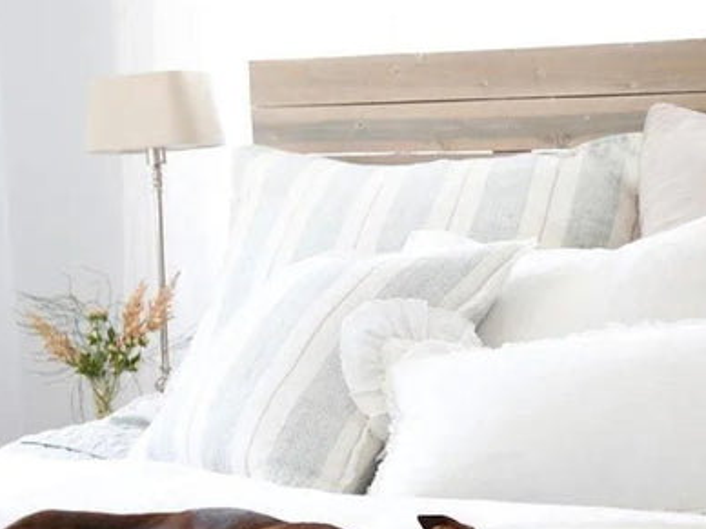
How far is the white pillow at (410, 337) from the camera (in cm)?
205.7
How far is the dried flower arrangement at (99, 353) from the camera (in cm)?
322.7
